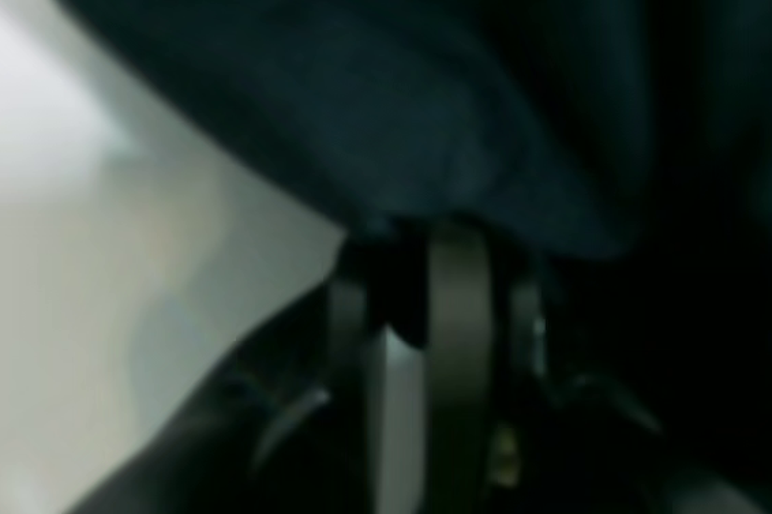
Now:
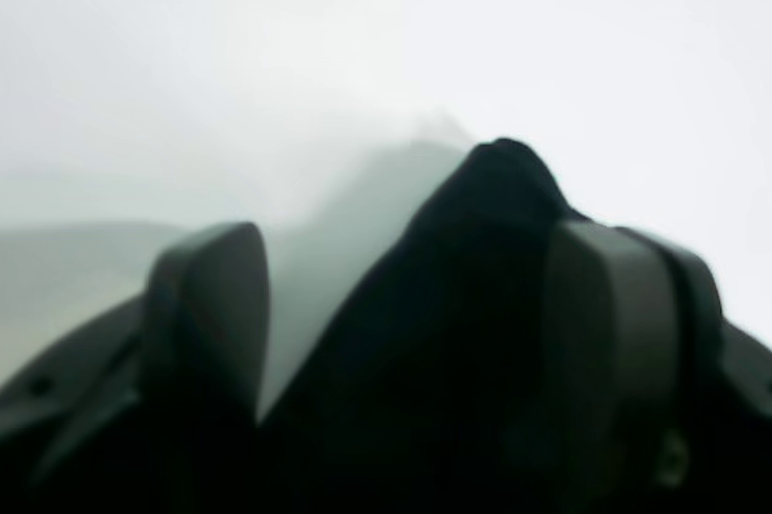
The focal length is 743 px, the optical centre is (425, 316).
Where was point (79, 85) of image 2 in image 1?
out of view
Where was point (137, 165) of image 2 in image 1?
out of view
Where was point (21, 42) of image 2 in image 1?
out of view
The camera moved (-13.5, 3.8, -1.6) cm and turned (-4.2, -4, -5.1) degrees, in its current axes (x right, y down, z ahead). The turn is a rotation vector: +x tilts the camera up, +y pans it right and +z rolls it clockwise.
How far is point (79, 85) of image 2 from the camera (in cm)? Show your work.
Same point in image 1: out of view, so can't triangulate
Depth: about 11.7 cm
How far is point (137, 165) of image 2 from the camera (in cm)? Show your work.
Same point in image 1: out of view, so can't triangulate
Depth: about 11.8 cm
